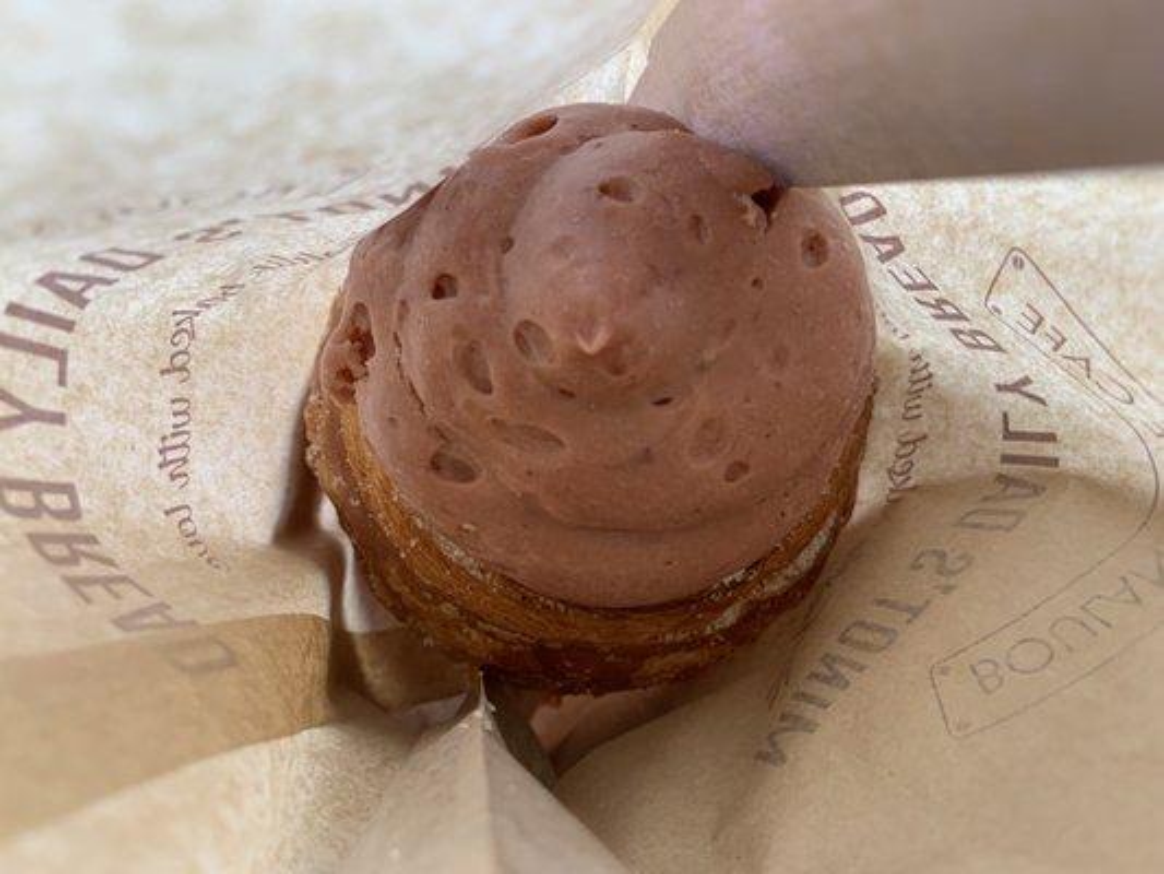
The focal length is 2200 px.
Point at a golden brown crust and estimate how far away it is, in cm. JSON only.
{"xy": [551, 621], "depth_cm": 29.4}
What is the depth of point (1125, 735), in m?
0.257
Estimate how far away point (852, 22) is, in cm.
22.8
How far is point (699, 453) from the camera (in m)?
0.265
